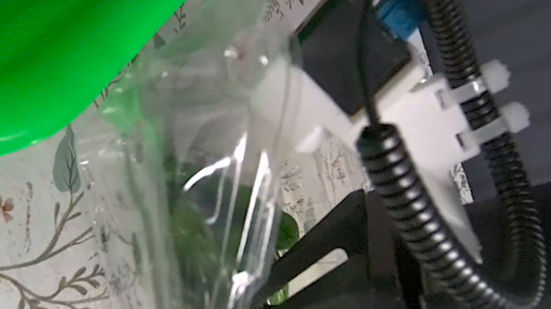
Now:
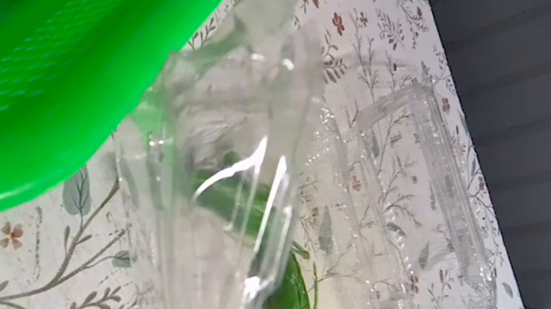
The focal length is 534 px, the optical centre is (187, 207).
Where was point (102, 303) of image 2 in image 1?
[91, 278]
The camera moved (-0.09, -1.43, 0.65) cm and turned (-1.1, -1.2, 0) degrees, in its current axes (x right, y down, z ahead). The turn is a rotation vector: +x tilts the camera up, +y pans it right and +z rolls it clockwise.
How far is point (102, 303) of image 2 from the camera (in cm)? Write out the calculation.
Match in image 1: (91, 278)
Lens distortion: small, but non-square pixels can throw off triangulation
Depth ≈ 24.0 cm
